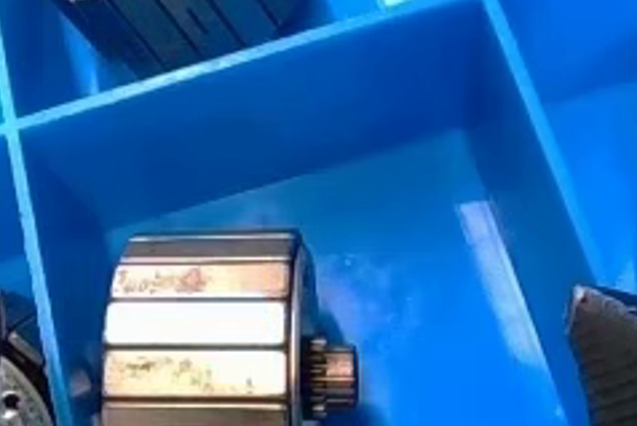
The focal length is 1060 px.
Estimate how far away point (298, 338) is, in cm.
10.9
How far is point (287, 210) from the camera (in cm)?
14.7
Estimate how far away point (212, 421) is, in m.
0.108
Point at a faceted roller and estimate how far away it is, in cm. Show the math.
Location: (204, 371)
Endpoints: (103, 377), (357, 377)
Size in the image = 357 - 103 = 254 px
Real size ≈ 2.8 cm
Distance from the camera = focal length * real size / size in the image = 1060 * 2.8 / 254 = 11.7 cm
